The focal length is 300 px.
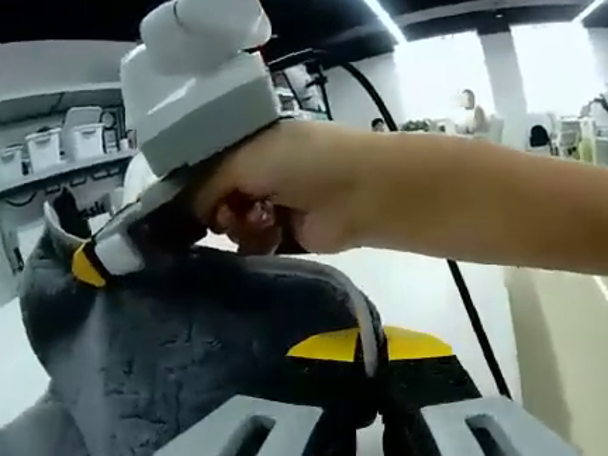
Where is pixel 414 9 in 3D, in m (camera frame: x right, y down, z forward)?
(1.626, -3.550, 3.650)

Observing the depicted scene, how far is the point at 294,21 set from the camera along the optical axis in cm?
357.8

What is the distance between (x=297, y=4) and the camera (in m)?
3.125

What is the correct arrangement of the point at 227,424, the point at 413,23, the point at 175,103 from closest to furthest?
the point at 227,424
the point at 175,103
the point at 413,23

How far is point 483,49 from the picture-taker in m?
3.992

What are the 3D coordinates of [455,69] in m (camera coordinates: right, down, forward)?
(2.661, -2.889, 4.374)

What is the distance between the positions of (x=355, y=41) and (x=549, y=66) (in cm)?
371.1

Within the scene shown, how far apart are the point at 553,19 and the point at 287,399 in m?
6.452

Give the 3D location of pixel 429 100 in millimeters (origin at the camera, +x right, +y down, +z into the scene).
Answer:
(2246, -2333, 4758)

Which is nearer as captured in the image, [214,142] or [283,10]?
[214,142]

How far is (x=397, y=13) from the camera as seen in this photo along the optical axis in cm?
379.0

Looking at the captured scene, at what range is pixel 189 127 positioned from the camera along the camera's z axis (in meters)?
0.126

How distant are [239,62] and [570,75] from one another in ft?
20.423

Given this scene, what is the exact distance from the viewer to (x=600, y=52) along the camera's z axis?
2.665 metres

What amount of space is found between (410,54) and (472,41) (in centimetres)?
124.4

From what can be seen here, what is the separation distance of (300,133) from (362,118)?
18.087ft

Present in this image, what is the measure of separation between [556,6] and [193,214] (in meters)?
6.254

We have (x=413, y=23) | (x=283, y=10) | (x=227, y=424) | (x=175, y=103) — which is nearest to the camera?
(x=227, y=424)

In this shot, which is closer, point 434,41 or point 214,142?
point 214,142

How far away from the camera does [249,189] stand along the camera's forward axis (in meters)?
0.136

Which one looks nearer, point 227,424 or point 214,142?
point 227,424

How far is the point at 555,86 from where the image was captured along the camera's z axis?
346.7 centimetres

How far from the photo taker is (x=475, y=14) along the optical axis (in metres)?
3.757
